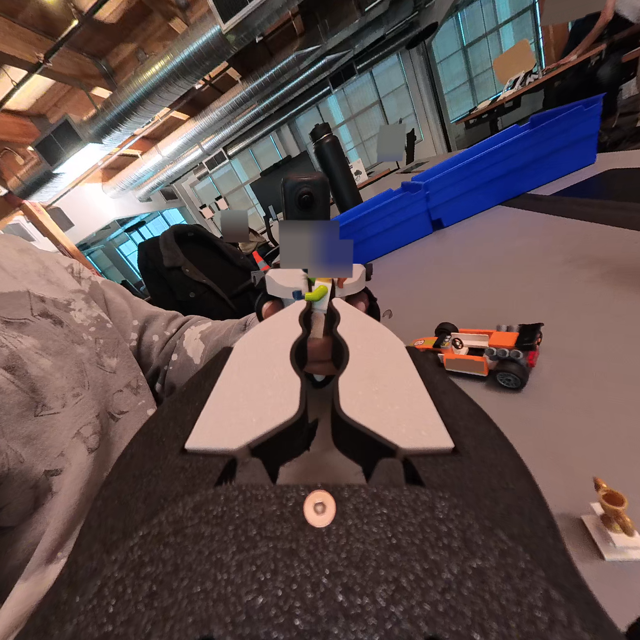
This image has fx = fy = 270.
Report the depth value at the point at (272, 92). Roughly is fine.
5.0 meters
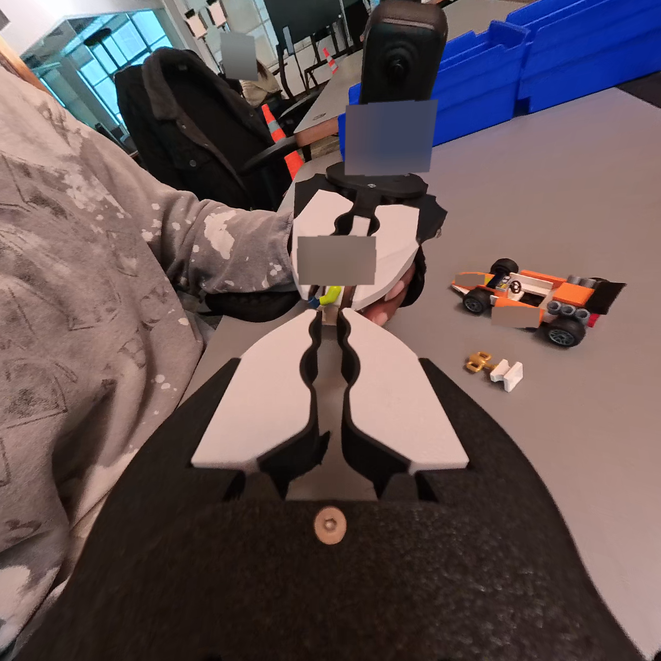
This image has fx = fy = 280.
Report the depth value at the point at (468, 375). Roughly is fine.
0.2 meters
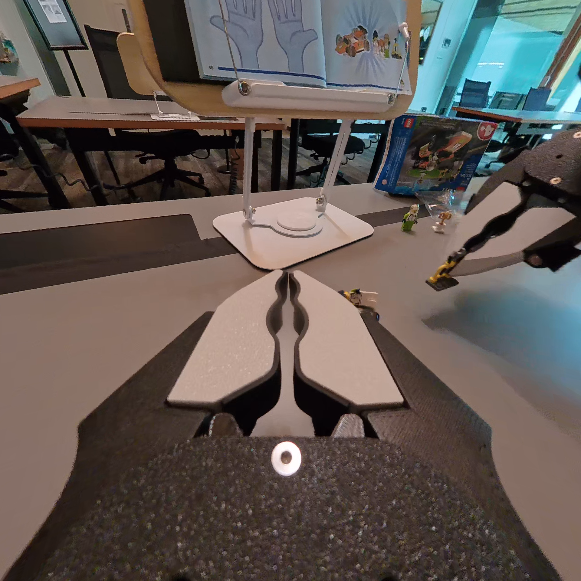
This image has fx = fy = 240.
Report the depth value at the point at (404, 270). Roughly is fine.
0.3 meters
